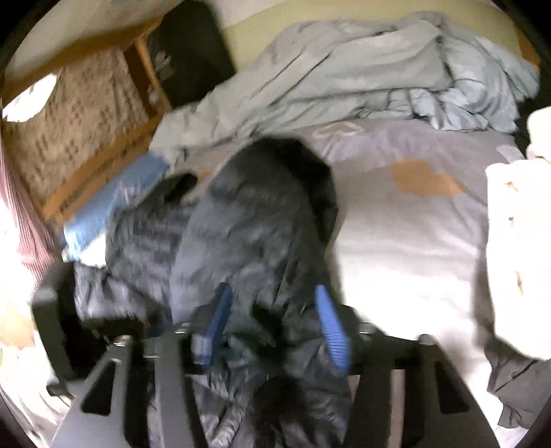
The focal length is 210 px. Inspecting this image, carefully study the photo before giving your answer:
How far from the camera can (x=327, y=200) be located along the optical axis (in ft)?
0.81

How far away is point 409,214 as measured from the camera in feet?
0.76

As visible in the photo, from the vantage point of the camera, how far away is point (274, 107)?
1.896 feet

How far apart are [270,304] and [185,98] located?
1281 millimetres

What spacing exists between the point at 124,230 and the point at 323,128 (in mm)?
584

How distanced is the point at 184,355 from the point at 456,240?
10.54 inches

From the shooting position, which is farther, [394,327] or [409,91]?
[409,91]

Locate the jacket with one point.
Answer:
(248, 213)

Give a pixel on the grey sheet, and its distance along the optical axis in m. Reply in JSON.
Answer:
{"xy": [413, 241], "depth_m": 0.203}

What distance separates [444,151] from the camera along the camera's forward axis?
0.30 m

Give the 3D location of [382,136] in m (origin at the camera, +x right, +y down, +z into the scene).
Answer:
(0.248, -0.223, 0.409)

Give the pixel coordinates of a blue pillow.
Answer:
(114, 206)

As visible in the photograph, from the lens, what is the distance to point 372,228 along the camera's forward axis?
0.24 m

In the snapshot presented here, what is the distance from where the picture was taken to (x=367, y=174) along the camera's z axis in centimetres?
32.5

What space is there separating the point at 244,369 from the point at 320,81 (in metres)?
0.63

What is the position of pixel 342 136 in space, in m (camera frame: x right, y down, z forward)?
(0.167, -0.237, 0.470)

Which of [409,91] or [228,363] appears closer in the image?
[228,363]

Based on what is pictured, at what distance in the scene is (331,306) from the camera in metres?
0.09

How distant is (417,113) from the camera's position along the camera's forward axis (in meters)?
0.43

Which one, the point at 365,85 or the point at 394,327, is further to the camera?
the point at 365,85
